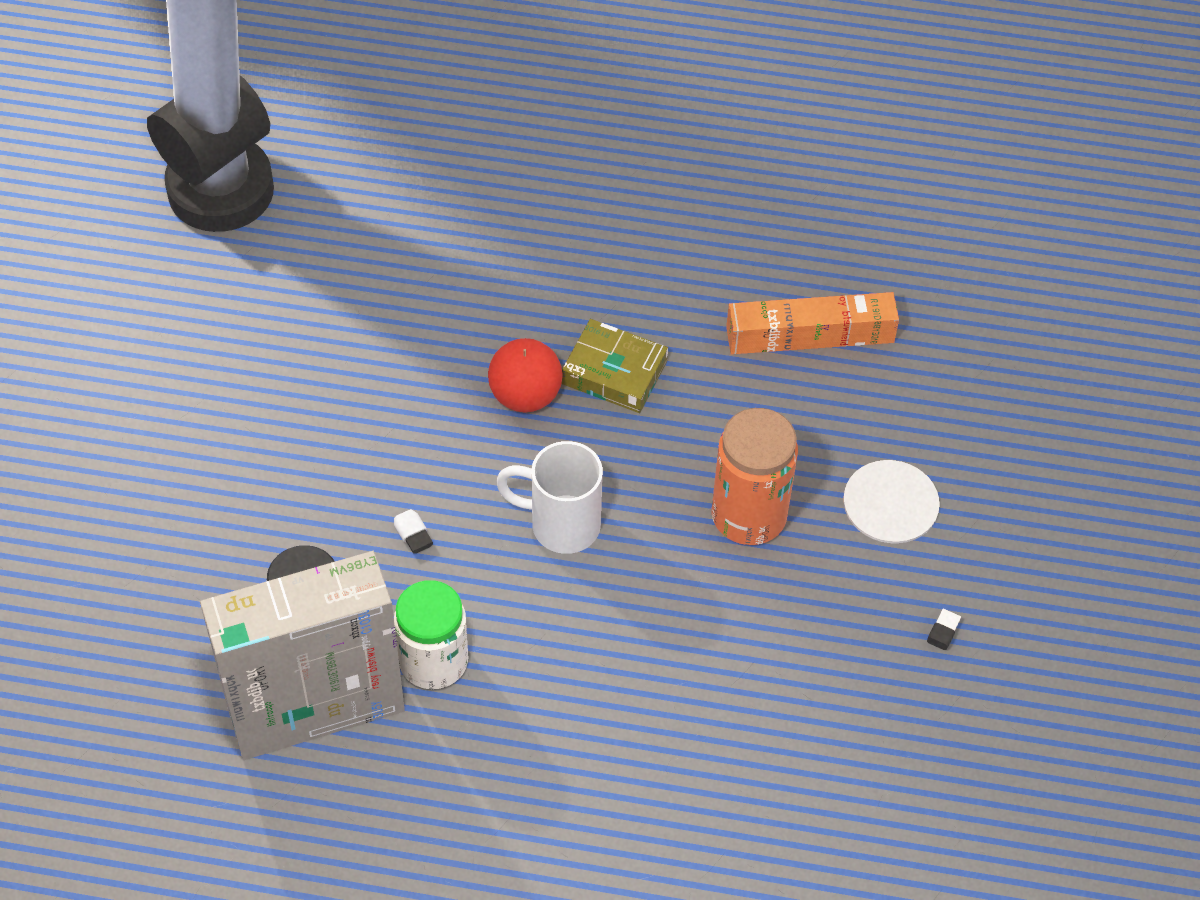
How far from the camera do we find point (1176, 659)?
7.380ft

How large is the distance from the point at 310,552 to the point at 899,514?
0.598 metres

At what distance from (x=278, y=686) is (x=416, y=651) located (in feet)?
0.462

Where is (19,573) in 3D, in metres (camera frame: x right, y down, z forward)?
(-0.573, 0.122, 2.278)

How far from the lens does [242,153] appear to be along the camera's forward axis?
247.4cm

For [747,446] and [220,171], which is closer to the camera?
[747,446]

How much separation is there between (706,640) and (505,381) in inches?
13.27

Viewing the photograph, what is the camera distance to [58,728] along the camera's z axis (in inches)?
86.14

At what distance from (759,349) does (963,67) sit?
0.478 m

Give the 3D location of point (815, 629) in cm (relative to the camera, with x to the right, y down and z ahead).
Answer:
(21.1, 17.6, 226.0)

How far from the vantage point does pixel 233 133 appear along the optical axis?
95.29 inches

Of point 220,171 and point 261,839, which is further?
point 220,171

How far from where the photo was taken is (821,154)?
2.588 meters

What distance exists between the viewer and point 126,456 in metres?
2.355

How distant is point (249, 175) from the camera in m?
2.512

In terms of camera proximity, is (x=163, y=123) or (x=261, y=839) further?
(x=163, y=123)

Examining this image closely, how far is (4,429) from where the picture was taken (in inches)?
93.31

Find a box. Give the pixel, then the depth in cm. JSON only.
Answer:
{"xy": [812, 323], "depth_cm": 240.7}
